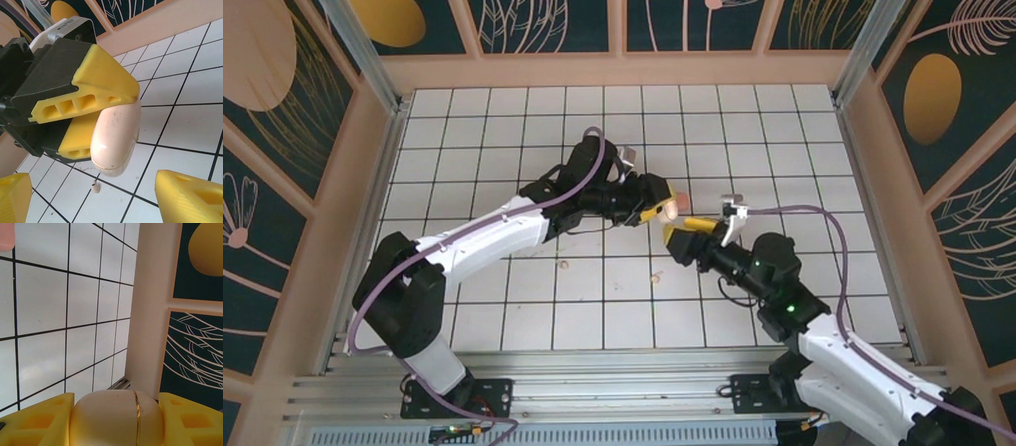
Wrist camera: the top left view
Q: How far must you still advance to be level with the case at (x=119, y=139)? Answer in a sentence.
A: In the pointing direction, the distance still to close between the jaws and the case at (x=119, y=139) is 0.5 inches.
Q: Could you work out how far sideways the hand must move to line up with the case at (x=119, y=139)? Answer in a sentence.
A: For the fingers to line up with the case at (x=119, y=139), the hand should shift 0.6 inches to the right.
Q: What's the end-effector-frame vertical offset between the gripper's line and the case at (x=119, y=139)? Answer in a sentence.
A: Measured in the wrist cam image, the case at (x=119, y=139)'s vertical distance from the end effector's aim line is 0.7 inches up.
